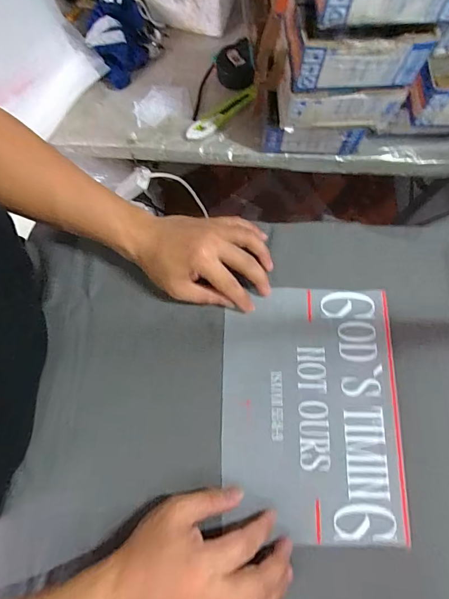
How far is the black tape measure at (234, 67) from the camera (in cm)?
66.4
